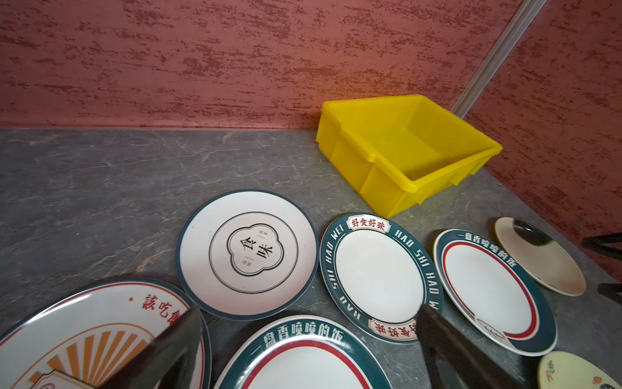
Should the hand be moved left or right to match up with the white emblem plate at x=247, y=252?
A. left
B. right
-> A.
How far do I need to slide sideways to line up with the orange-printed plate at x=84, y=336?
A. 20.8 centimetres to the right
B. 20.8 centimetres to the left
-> B.
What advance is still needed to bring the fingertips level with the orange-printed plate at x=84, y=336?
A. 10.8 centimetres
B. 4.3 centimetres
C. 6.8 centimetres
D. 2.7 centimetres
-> C.
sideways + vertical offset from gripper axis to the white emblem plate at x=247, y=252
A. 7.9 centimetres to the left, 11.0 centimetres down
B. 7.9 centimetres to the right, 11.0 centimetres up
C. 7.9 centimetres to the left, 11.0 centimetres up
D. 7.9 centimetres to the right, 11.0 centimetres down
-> A.
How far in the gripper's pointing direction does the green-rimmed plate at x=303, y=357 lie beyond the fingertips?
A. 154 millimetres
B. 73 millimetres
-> B.
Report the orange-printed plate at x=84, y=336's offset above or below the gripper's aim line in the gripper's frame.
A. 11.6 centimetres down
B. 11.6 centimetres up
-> A.
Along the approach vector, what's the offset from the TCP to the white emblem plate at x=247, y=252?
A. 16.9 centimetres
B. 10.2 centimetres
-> A.
